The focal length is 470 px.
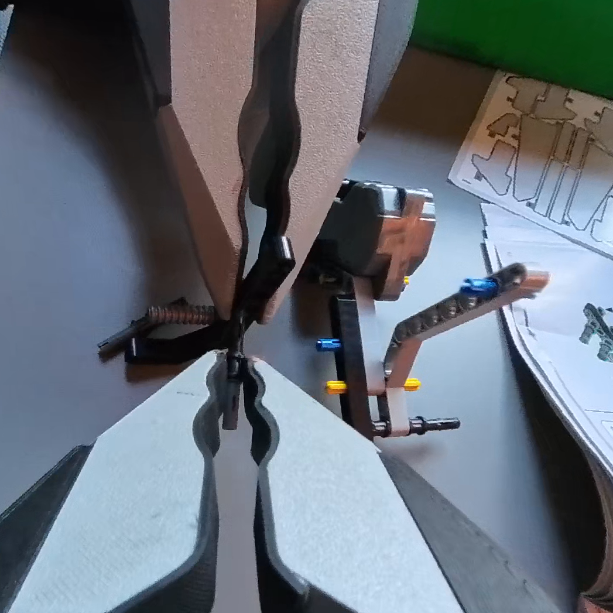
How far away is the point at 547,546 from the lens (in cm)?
18.5

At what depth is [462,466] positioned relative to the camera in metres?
0.193

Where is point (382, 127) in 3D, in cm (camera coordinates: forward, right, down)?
(28.3, 3.6, -8.8)

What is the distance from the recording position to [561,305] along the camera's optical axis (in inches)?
9.67

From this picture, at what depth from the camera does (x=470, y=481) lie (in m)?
0.190

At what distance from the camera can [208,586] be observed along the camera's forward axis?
6.9 cm

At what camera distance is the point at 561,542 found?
0.187 metres

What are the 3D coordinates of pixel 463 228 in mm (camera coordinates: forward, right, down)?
(260, 74, -33)

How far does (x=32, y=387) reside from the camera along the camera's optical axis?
0.162 m

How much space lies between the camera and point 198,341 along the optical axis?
17.6 centimetres

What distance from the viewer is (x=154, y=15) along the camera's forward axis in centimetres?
14.1
